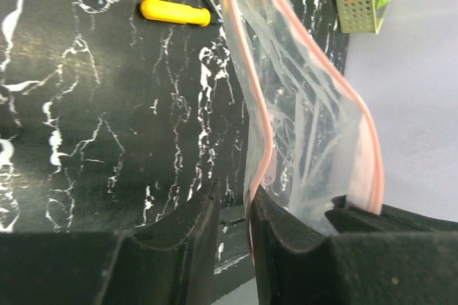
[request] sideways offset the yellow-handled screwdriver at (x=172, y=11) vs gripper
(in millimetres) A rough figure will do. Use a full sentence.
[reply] Measured sideways from the fingers, the position of the yellow-handled screwdriver at (x=172, y=11) is 64 millimeters to the left.
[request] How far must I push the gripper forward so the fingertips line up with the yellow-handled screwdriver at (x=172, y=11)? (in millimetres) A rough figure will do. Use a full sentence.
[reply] Along where the gripper points, the separation between its tips and the yellow-handled screwdriver at (x=172, y=11) is 208 millimeters.
